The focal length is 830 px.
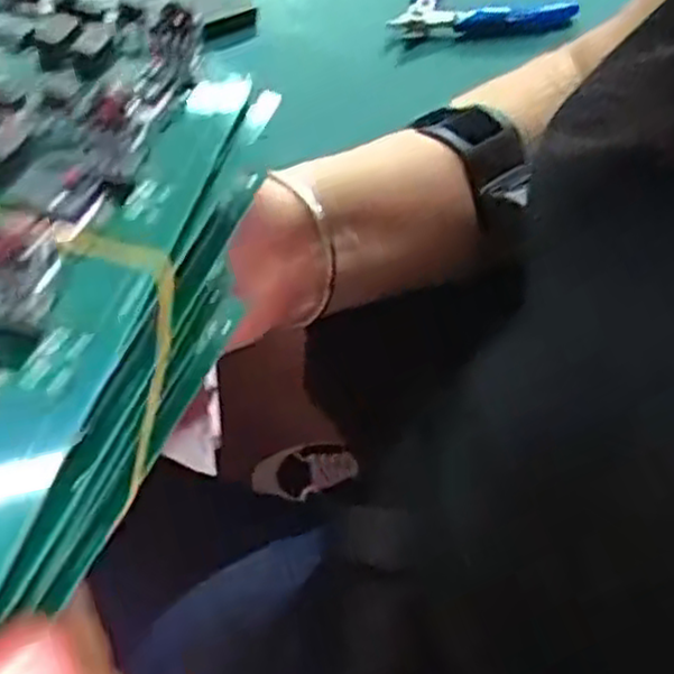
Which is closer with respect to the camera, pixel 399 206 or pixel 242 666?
pixel 399 206

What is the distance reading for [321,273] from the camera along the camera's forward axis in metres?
0.316

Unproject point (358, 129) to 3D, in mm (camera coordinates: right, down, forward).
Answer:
(13, -122, 484)

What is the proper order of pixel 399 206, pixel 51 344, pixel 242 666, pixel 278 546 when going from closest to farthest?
pixel 51 344 → pixel 399 206 → pixel 242 666 → pixel 278 546

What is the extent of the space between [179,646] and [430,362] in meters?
0.183

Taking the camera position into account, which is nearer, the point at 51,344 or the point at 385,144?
the point at 51,344

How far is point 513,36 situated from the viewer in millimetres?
503

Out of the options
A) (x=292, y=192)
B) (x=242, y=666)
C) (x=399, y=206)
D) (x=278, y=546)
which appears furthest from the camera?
(x=278, y=546)

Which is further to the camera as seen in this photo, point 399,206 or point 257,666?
point 257,666

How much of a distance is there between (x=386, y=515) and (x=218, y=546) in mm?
145

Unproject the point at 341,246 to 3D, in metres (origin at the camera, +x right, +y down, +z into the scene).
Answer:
(0.002, -0.035, 0.319)

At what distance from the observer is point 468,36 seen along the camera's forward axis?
0.495 metres

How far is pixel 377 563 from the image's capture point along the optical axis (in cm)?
36.1

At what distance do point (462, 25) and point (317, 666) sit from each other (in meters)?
0.368

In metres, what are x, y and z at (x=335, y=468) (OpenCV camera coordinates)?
(-0.001, 0.168, 1.068)

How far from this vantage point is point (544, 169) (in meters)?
0.298

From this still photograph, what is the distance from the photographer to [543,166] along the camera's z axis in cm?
29.8

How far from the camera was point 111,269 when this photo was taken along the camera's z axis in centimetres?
15.9

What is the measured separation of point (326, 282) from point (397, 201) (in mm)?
47

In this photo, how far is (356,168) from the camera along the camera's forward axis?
0.334 metres

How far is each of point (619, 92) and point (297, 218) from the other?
0.403 feet

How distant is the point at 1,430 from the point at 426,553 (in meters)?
0.243

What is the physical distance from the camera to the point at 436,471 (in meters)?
0.345
